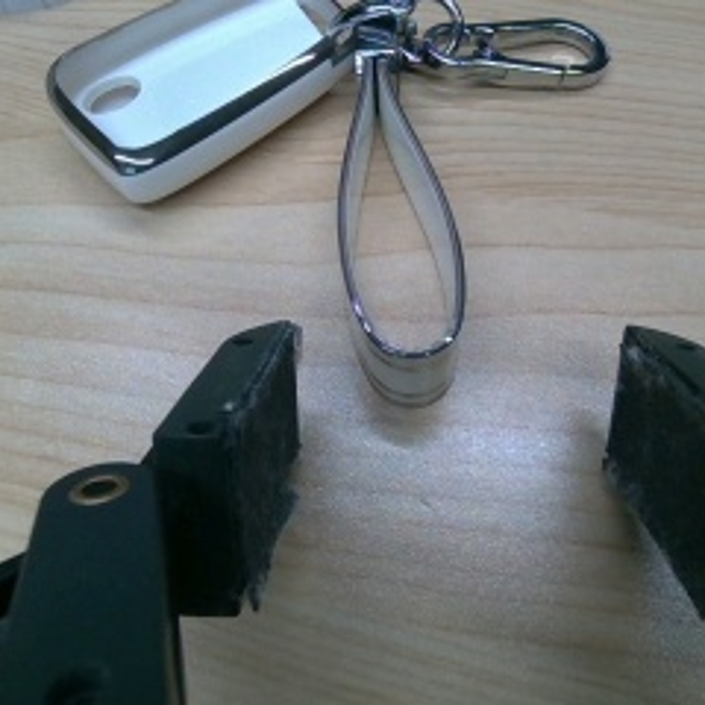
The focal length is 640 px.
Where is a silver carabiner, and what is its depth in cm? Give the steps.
Location: (489, 66)
Opposite edges: (421, 52), (609, 52)
Apparent span = 609 − 421 = 188 px
Physical span ≈ 4.7 cm
Distance = focal length × physical span ÷ apparent span = 640 × 4.7 ÷ 188 = 16.0 cm
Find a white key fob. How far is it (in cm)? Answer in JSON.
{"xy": [177, 86], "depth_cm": 13.4}
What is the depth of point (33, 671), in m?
0.044
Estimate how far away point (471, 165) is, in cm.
14.1
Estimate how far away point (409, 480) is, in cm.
10.6
